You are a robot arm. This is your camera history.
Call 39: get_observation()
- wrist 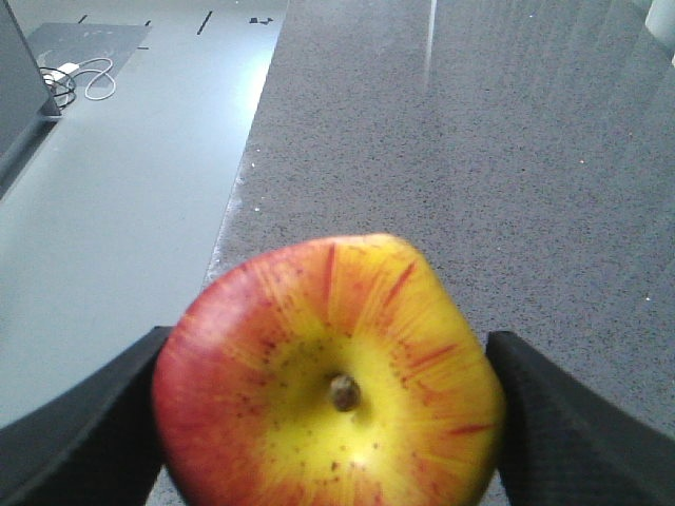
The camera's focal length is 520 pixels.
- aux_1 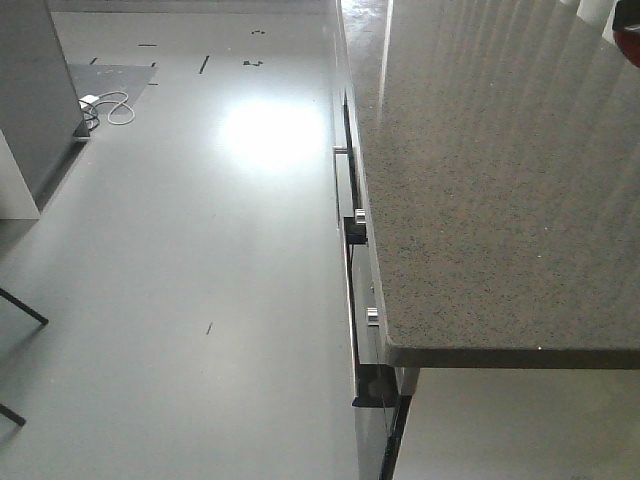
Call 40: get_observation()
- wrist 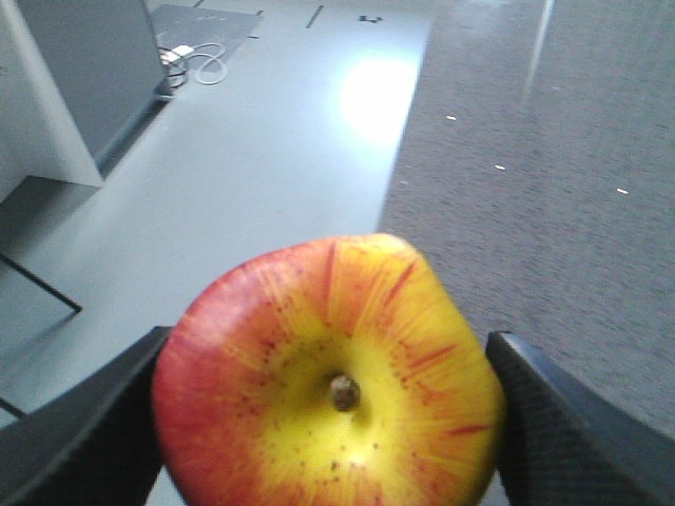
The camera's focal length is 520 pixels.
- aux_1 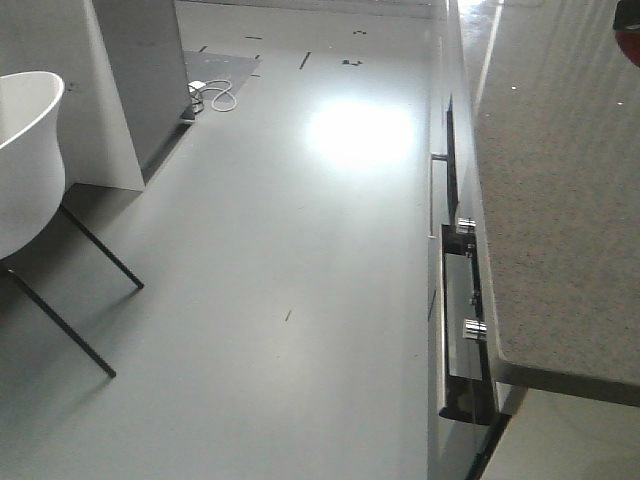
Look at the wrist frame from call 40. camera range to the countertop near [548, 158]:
693 mm
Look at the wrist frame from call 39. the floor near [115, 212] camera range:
1874 mm
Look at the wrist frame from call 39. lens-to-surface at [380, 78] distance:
844 mm
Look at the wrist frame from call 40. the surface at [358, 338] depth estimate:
98 mm
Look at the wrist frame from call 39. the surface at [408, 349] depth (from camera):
96 mm
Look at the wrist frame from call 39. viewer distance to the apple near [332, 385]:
99 mm
